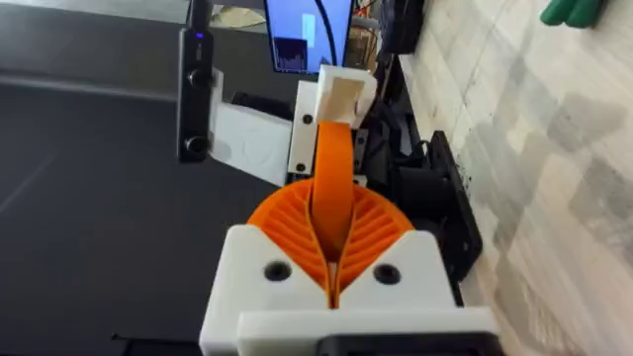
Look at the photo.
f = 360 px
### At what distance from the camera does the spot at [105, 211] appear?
2.27 m

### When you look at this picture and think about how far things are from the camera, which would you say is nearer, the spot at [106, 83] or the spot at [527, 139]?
the spot at [527, 139]

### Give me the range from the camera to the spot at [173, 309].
1.87 m

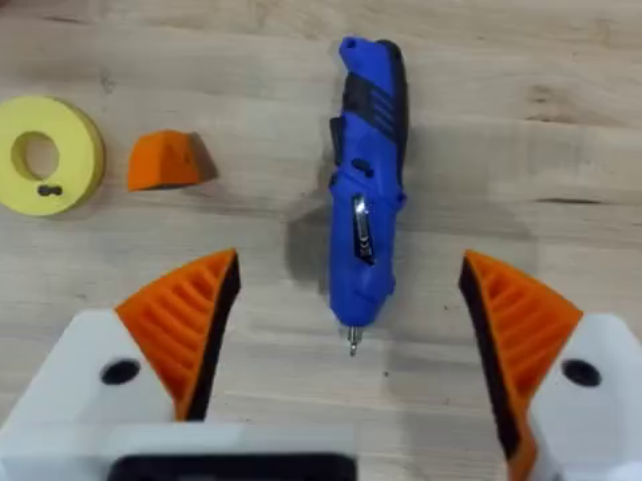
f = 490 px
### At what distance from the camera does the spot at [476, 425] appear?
0.40 m

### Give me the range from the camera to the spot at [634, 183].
0.37 m

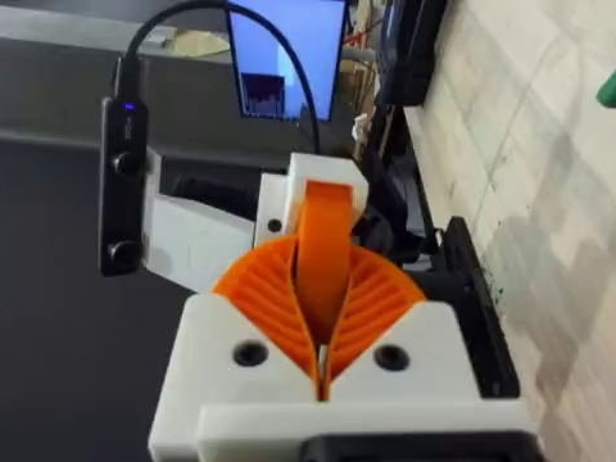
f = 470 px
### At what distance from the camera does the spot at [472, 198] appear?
0.46 m

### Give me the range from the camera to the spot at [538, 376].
0.32 m

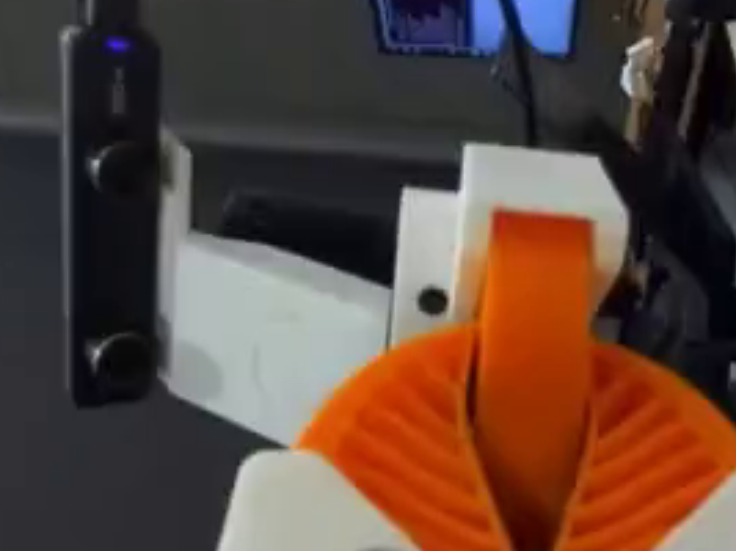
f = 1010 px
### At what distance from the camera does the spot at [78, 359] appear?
0.34 m

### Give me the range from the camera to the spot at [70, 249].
0.34 m

